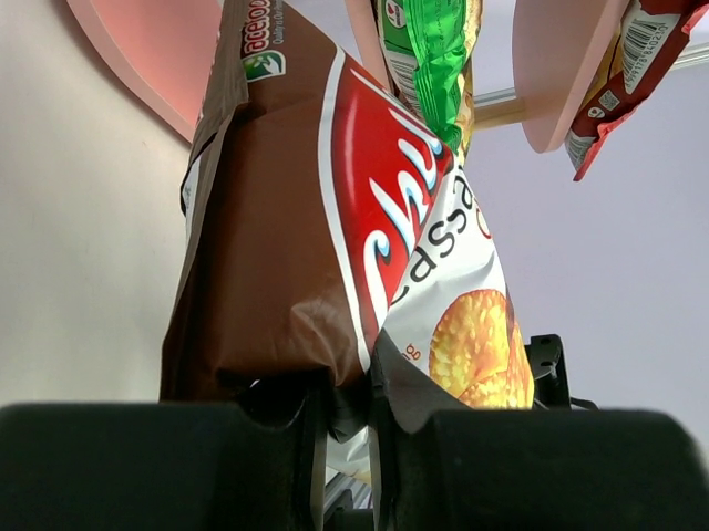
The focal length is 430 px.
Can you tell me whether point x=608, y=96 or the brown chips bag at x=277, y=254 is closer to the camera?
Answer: the brown chips bag at x=277, y=254
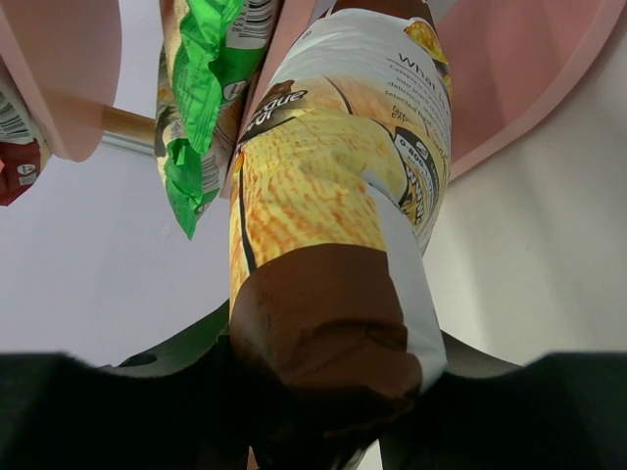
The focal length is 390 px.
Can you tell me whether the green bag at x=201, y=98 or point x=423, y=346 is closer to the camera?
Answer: point x=423, y=346
